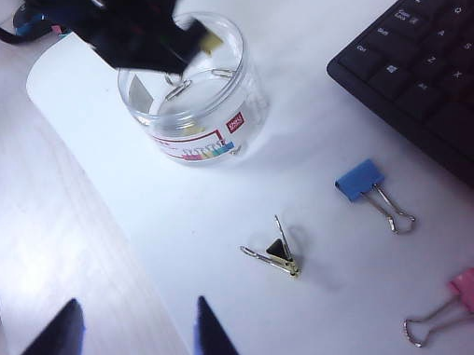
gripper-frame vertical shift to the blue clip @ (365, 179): down: 8 centimetres
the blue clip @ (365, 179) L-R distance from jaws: right: 12 centimetres
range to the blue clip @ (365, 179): 27 centimetres
